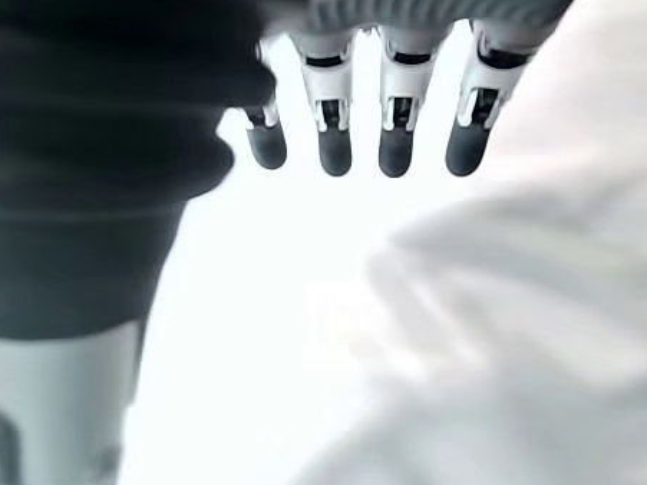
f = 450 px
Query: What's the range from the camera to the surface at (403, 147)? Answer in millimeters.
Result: 155
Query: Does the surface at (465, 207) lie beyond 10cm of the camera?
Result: Yes.
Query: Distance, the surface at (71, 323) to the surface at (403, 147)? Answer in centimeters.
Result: 11.8
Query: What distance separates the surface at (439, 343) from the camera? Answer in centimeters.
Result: 28.3
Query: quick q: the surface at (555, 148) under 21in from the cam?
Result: Yes.
